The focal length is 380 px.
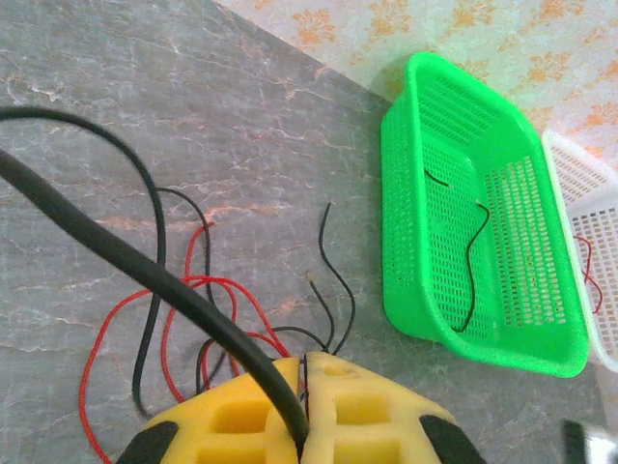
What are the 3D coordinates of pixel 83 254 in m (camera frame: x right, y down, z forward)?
(-0.171, 0.017, 0.292)

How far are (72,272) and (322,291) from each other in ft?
0.73

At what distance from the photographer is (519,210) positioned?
53.5cm

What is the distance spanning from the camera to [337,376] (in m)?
0.08

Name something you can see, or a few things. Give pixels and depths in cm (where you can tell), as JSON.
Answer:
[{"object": "black cable", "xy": [117, 253]}, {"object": "green basket", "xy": [415, 222], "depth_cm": 35.8}]

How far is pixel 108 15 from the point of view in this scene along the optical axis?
0.37m

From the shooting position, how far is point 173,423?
0.06 m

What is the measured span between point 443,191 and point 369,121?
5.81 inches

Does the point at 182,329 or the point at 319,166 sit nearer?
the point at 182,329

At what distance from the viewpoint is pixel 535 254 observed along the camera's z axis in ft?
1.64

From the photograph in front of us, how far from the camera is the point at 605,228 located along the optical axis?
663mm

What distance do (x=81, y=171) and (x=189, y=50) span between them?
187 mm

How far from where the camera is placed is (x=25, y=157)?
0.963ft

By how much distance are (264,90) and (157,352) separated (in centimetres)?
30.8

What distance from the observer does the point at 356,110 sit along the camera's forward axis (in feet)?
1.70

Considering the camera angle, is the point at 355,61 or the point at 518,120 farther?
the point at 518,120

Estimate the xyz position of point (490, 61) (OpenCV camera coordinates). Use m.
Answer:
(0.245, -0.226, 0.496)

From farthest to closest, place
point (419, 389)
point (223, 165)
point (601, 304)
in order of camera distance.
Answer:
point (601, 304) → point (419, 389) → point (223, 165)
